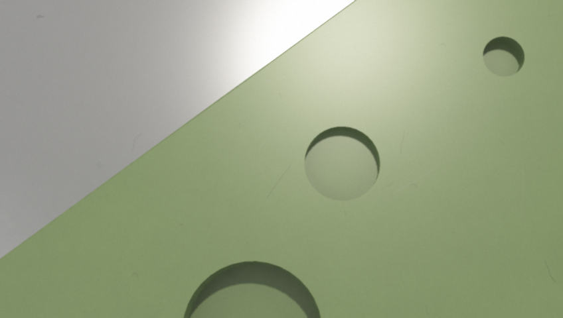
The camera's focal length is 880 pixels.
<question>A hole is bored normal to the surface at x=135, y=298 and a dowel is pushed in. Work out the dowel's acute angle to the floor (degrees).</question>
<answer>About 90 deg.</answer>
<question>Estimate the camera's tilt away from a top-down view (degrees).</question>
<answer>About 10 deg.</answer>
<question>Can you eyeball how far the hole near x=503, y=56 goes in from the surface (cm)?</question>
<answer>About 0.6 cm.</answer>
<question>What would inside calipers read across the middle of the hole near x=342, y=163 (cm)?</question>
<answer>About 2.0 cm.</answer>
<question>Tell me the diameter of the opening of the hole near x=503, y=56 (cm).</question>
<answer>About 1.1 cm.</answer>
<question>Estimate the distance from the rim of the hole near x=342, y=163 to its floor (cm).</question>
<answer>About 0.5 cm.</answer>
